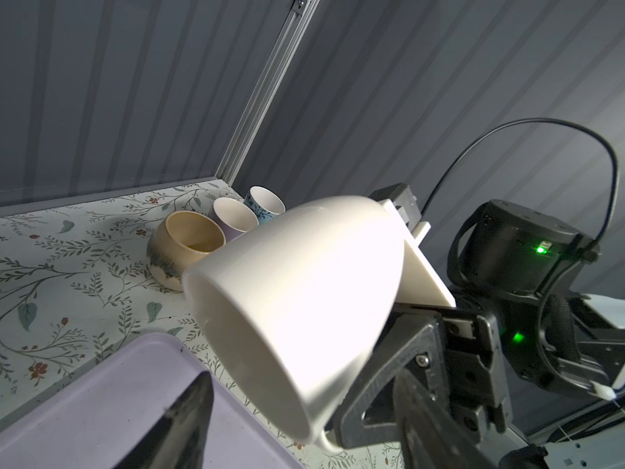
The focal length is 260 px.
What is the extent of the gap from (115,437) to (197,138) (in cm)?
51.4

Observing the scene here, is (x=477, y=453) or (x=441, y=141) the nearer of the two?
(x=477, y=453)

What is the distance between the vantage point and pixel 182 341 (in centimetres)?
34.0

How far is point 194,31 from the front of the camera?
0.41 meters

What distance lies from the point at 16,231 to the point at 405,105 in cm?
66.8

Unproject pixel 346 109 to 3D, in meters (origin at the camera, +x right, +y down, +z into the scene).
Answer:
(0.077, -0.269, 0.608)

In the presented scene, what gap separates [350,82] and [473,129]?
0.887 ft

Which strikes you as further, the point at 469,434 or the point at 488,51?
the point at 488,51

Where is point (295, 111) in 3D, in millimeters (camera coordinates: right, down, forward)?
(-44, -282, 650)

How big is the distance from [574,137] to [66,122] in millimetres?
821

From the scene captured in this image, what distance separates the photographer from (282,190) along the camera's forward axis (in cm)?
71.5

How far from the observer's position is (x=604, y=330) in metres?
0.22

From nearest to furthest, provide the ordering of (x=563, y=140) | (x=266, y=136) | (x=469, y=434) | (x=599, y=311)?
(x=469, y=434), (x=599, y=311), (x=563, y=140), (x=266, y=136)

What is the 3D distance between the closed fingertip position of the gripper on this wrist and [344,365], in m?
0.02

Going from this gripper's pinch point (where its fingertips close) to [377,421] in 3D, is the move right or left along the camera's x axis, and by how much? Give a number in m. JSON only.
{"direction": "right", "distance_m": 0.040}

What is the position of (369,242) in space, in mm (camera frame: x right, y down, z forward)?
(26, 4, 121)

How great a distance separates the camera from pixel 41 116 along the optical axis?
1.040 feet

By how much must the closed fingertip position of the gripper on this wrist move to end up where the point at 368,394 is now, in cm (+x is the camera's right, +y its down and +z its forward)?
(3.3, 2.7, 4.5)

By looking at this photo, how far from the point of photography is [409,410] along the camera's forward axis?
8.2cm

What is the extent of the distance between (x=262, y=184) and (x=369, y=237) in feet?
2.12

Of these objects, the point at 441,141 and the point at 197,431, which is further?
the point at 441,141

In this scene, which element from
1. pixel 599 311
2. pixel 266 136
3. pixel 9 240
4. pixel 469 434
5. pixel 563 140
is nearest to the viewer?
pixel 469 434

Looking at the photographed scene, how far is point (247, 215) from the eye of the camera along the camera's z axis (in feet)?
1.64

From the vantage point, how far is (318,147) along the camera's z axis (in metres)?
0.65

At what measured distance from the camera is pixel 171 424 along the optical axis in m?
0.07

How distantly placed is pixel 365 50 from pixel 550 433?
3.011 ft

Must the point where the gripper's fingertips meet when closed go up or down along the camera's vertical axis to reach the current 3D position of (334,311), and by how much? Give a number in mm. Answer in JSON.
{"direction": "up", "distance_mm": 25}
